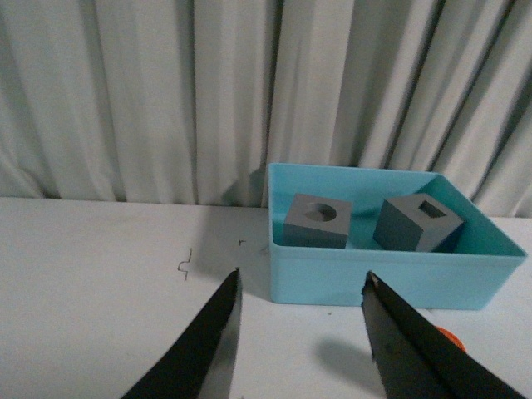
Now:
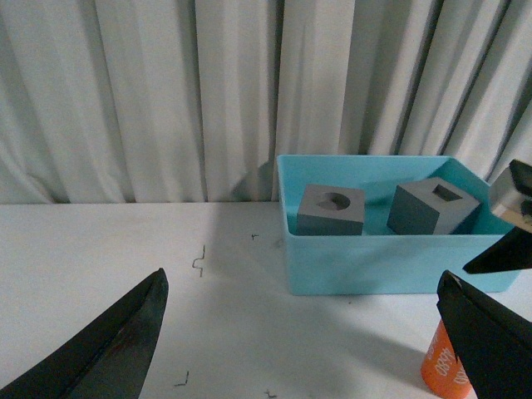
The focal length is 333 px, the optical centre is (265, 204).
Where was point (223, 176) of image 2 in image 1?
[214, 180]
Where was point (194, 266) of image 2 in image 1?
[179, 269]
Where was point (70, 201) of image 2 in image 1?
[60, 197]
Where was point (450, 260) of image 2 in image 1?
[432, 277]
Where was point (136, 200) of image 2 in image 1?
[127, 200]
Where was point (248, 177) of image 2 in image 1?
[239, 182]
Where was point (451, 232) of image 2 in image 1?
[433, 249]
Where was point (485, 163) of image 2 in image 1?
[472, 180]
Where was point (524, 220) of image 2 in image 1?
moved
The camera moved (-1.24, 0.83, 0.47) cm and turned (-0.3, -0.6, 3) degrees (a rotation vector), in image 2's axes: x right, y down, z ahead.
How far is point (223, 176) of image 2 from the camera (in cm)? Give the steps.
Match in image 1: (214, 180)
Lens distortion: small
Without the rotation = (214, 180) rotated by (0.3, 0.6, -3) degrees = (216, 181)
Shift in x = 216 - 223 = -7 px, too small to triangulate
Estimated depth ≈ 60.3 cm
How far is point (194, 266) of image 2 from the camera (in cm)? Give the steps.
Match in image 1: (179, 269)
Lens distortion: small
Without the rotation = (179, 269) rotated by (0.3, 0.6, -3) degrees = (186, 271)
Shift in x = 186 - 194 = -8 px, too small to triangulate
Estimated depth ≈ 48.5 cm
